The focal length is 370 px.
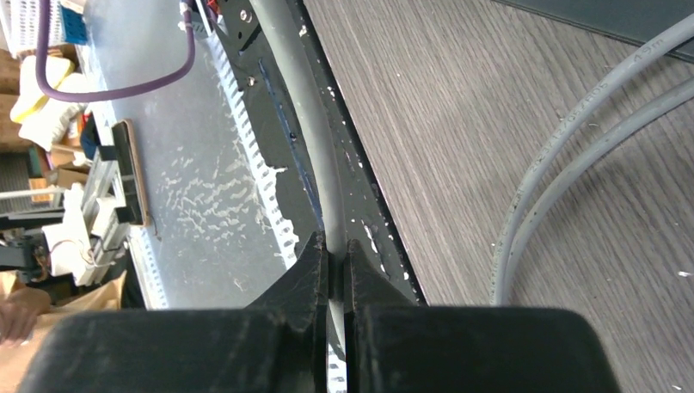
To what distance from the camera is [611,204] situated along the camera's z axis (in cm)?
16.1

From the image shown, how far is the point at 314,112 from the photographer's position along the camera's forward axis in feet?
0.280

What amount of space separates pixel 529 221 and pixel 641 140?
57 millimetres

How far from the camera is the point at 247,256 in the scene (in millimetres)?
378

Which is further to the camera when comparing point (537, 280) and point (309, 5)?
point (309, 5)

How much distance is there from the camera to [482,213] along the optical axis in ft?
0.666

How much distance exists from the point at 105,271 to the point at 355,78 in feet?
2.865

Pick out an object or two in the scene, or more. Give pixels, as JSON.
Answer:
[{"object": "grey cable", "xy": [296, 100]}]

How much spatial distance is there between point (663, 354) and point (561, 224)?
0.215 feet

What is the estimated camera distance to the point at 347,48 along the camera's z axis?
0.253 metres

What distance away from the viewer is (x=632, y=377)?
0.539ft

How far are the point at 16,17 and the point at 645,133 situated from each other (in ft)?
3.075

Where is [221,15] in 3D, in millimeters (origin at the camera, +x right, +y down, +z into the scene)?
(-119, -171, 351)

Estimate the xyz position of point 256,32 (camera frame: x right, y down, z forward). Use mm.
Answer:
(-76, -139, 314)

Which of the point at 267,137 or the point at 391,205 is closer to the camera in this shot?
the point at 391,205

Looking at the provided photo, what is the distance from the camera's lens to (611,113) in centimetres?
15.7

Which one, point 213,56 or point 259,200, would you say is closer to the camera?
point 259,200

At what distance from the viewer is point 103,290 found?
0.915m
